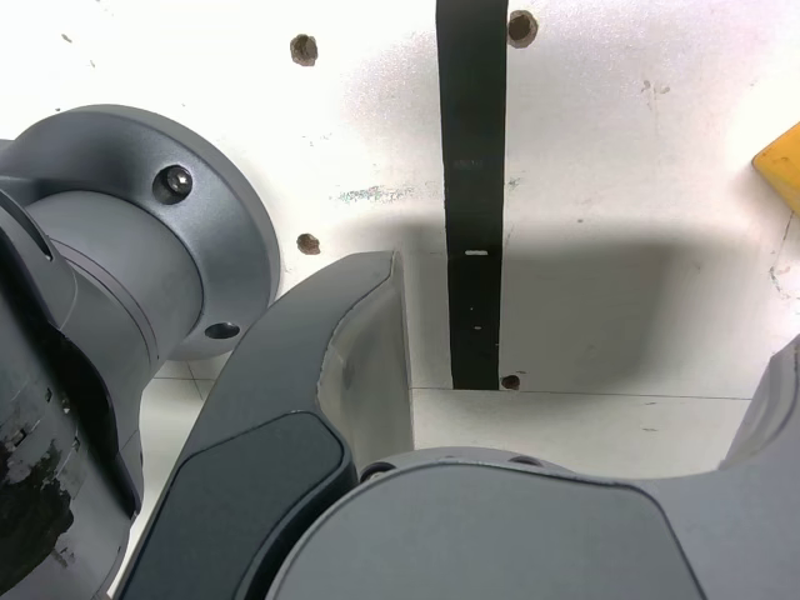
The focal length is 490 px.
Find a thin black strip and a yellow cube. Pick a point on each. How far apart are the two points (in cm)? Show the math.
Thin black strip: pixel (473, 186), depth ≈ 16.4 cm
Yellow cube: pixel (783, 164), depth ≈ 13.9 cm
Offset across the image ≈ 8.5 cm
Depth offset = 16.4 − 13.9 = 2.5 cm
Straight-line distance = √(offset across the image² + depth offset²) = √(8.5² + 2.5²) = 8.9 cm
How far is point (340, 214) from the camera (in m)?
0.176
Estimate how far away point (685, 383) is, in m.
0.199
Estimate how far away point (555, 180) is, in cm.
16.0
